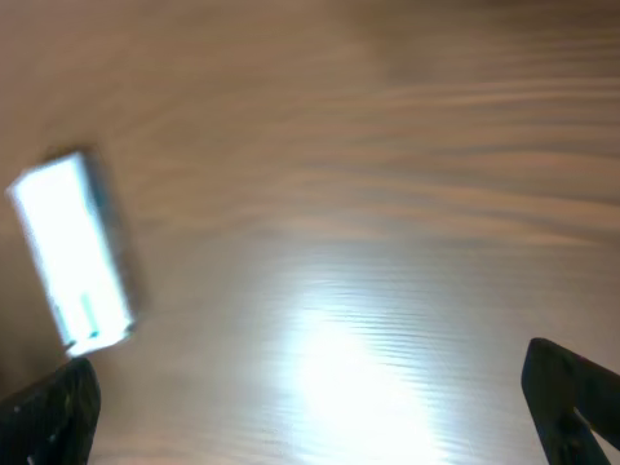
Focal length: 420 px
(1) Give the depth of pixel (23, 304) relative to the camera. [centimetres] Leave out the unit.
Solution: 33.0
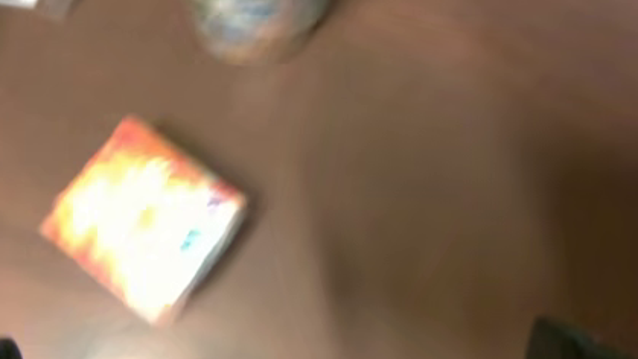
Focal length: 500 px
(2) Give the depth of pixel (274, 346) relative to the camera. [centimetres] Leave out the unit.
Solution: 22.7
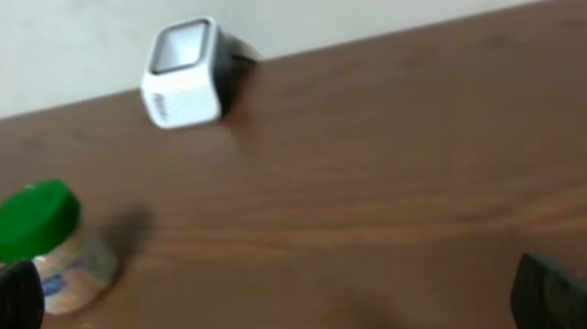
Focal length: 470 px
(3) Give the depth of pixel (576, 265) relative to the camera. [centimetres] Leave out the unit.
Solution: 26.5
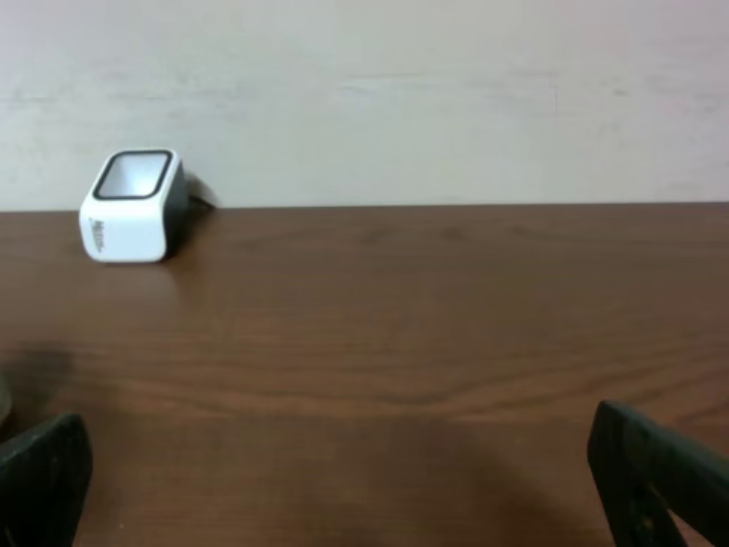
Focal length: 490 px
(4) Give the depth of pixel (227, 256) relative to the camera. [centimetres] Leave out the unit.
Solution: 50.5
